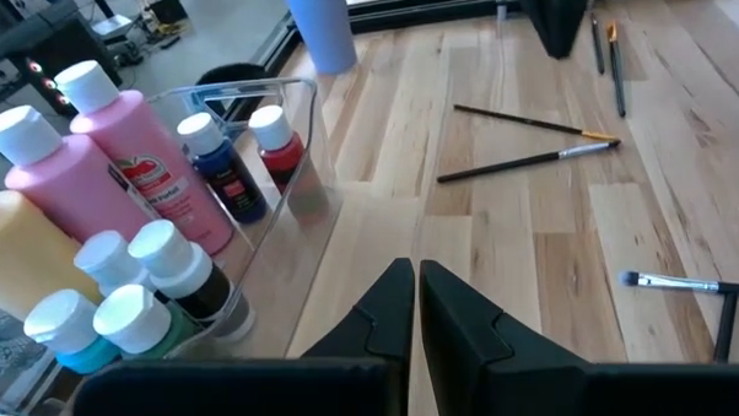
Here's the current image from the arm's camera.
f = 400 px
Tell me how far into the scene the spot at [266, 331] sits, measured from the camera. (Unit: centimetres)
28.1 centimetres.

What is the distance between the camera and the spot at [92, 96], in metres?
0.249 metres.

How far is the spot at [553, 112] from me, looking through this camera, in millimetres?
375 millimetres.

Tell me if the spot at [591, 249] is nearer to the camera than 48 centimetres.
Yes.

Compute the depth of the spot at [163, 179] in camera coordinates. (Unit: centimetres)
28.7 centimetres.

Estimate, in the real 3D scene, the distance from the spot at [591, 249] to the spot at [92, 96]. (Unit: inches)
13.2 inches.

